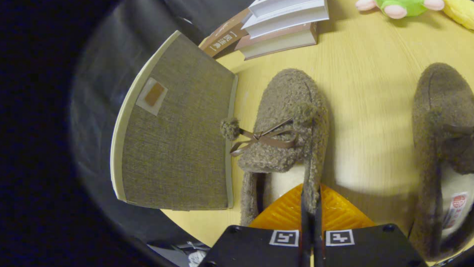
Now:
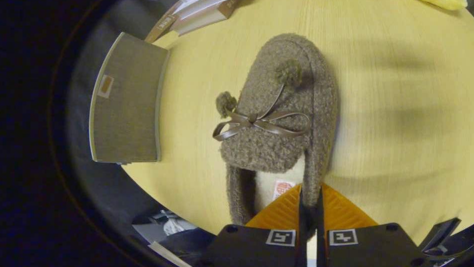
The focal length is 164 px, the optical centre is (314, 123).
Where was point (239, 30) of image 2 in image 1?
[342, 56]
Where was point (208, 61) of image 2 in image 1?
hidden
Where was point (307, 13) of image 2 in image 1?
[406, 45]
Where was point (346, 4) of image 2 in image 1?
[430, 38]
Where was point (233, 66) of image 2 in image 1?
[356, 94]
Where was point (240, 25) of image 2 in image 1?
[340, 52]
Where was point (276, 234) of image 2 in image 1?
on the gripper
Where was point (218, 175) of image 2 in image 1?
hidden
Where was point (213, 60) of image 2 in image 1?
[320, 86]
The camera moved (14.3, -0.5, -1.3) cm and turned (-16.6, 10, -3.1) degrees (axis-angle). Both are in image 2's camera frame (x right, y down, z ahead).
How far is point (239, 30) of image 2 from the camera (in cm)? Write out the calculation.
Same point in image 1: (342, 56)
Lens distortion: too large to triangulate
Depth by eye ≈ 21.6 cm
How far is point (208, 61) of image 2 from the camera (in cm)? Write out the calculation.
Same point in image 1: hidden, so can't triangulate
Depth by eye ≈ 21.6 cm
